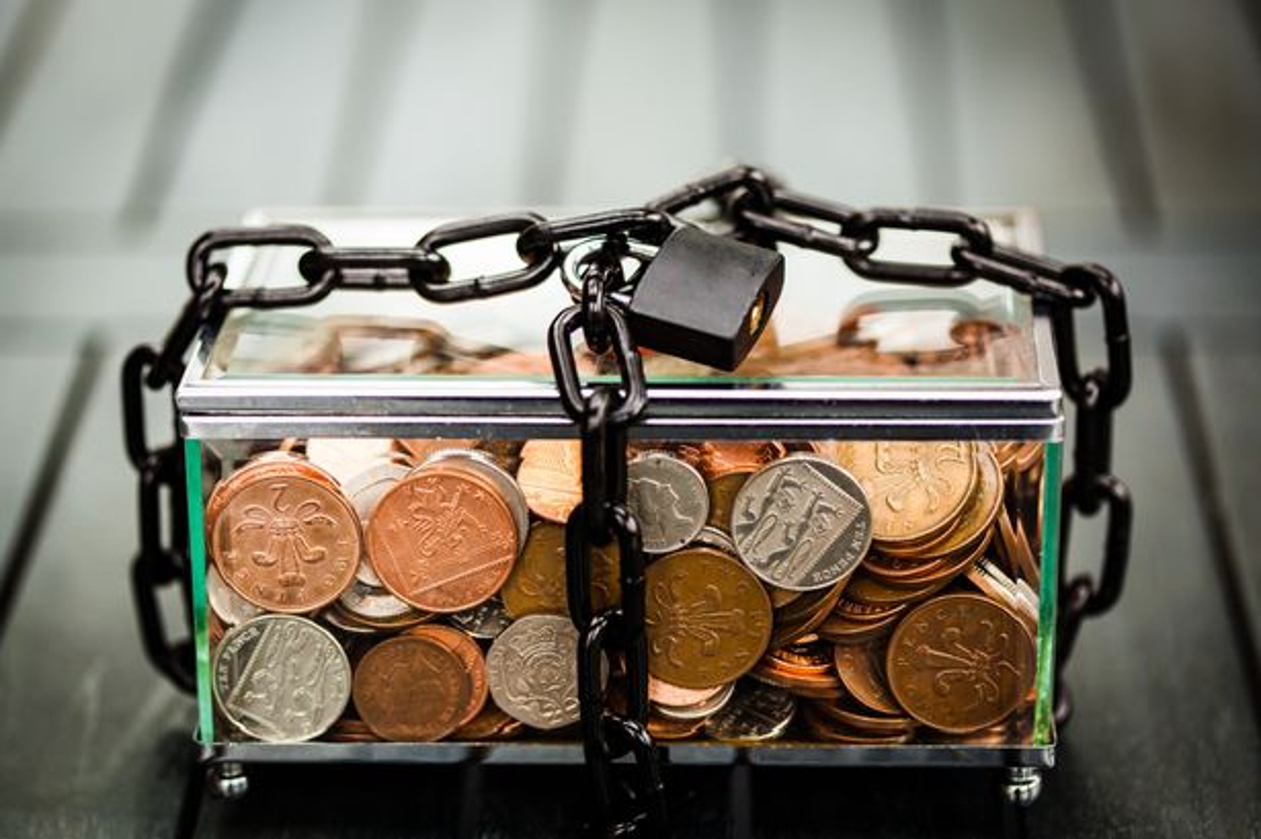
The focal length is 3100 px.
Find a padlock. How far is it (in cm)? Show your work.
Pixel: (706, 298)
Endpoints: (630, 325), (782, 271)
Span in pixels = sqrt((782 - 630)^2 + (325 - 271)^2) = 161 px
True span: about 2.7 cm
Depth = focal length * true span / span in pixels = 3100 * 2.7 / 161 = 52.0 cm
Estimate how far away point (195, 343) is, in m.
0.552
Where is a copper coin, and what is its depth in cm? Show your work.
Pixel: (283, 538)
Endpoints: (220, 485), (345, 587)
Span in pixels = sqrt((345 - 220)^2 + (587 - 485)^2) = 161 px
True span: about 2.8 cm
Depth = focal length * true span / span in pixels = 3100 * 2.8 / 161 = 53.9 cm
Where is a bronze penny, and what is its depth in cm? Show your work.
Pixel: (441, 540)
Endpoints: (368, 524), (515, 556)
Span in pixels = sqrt((515 - 368)^2 + (556 - 524)^2) = 150 px
True span: about 2.6 cm
Depth = focal length * true span / span in pixels = 3100 * 2.6 / 150 = 53.7 cm
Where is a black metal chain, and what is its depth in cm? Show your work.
Pixel: (624, 405)
Endpoints: (132, 429), (1124, 372)
Span in pixels = sqrt((1124 - 132)^2 + (429 - 372)^2) = 994 px
True span: about 17.6 cm
Depth = focal length * true span / span in pixels = 3100 * 17.6 / 994 = 54.9 cm
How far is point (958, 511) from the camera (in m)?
0.528
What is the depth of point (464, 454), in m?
0.531
